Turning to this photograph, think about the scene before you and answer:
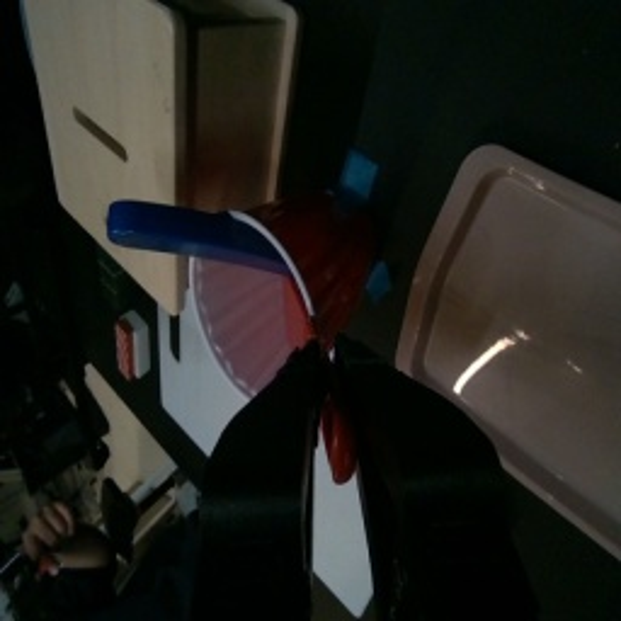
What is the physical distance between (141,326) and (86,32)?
37.6 centimetres

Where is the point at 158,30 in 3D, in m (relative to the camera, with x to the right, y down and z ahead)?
(-0.078, -0.110, 0.196)

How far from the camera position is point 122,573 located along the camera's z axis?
101.4cm

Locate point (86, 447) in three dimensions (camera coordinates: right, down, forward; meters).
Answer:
(-0.552, 0.251, 0.932)

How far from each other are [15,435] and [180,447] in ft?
1.669

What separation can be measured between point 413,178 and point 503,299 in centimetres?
8.6

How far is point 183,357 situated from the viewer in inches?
20.88

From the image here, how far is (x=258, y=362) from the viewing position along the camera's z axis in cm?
27.6

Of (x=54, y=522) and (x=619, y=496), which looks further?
(x=54, y=522)

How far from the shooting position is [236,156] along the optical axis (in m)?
0.277

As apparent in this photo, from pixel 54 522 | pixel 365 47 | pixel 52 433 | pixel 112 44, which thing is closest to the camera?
pixel 112 44

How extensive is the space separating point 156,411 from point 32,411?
462 mm

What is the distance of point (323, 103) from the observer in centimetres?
29.2

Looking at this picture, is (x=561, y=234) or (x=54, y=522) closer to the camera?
(x=561, y=234)

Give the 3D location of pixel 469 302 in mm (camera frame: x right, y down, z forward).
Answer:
(112, -5, 267)

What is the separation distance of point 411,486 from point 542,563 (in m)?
0.302

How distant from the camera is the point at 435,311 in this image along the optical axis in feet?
0.930

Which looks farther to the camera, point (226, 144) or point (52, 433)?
point (52, 433)

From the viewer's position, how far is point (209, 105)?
0.237 meters

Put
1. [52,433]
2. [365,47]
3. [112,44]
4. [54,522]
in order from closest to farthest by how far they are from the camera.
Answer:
[112,44] < [365,47] < [54,522] < [52,433]

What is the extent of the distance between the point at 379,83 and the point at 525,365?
175mm

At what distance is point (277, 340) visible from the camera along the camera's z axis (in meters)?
0.292

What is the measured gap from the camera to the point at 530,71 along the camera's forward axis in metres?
0.207
